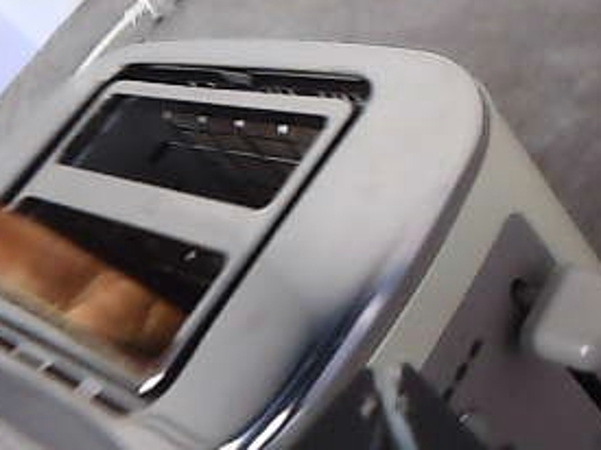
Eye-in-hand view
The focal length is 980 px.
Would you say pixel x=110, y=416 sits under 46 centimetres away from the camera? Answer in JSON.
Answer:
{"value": true}
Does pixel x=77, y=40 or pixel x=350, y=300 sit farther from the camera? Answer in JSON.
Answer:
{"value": "pixel x=77, y=40"}
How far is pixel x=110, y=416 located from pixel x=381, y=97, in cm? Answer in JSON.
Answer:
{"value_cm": 11.4}
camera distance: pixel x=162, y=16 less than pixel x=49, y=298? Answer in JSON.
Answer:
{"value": false}
